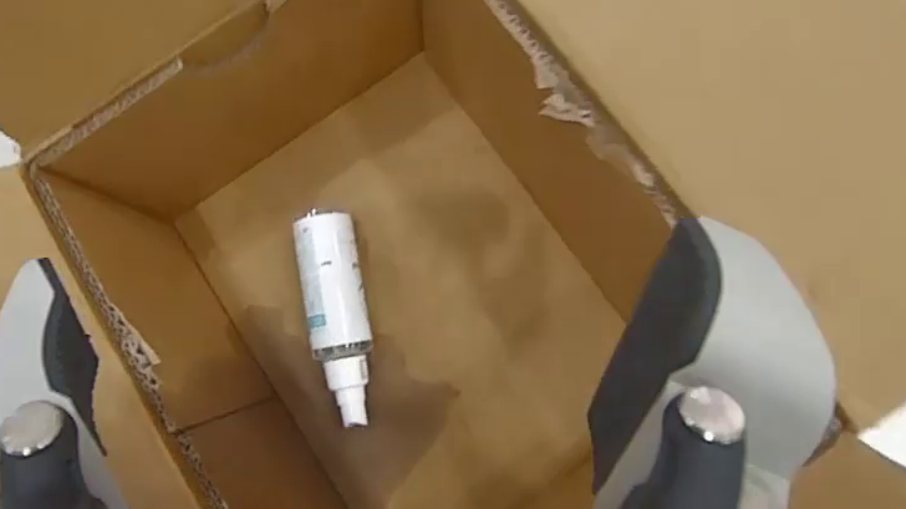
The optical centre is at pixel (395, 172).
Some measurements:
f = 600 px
### What are the camera-frame x, y, z coordinates of the small white spray bottle, in inches? The axes are x right, y down, z forward.
[-1.4, 2.3, 14.6]

